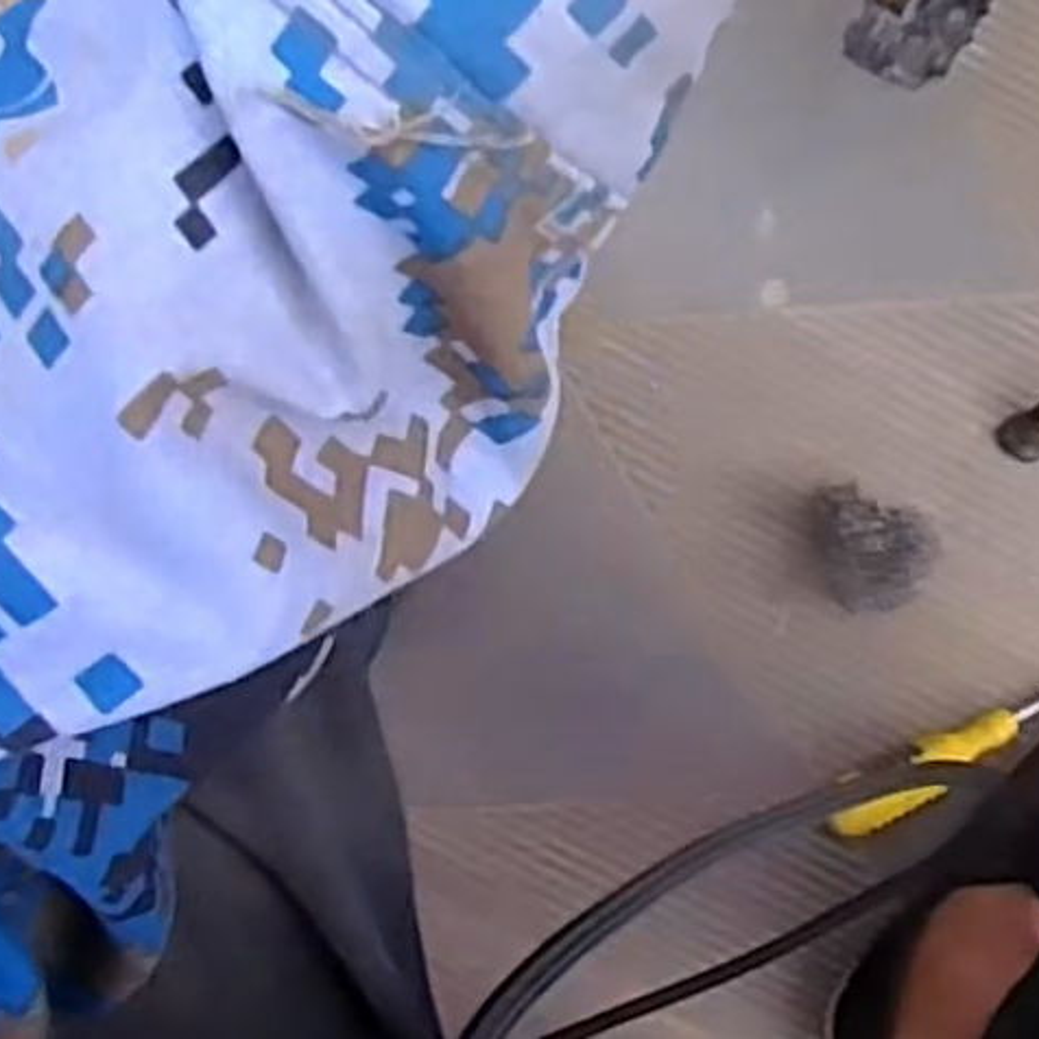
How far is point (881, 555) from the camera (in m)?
0.716
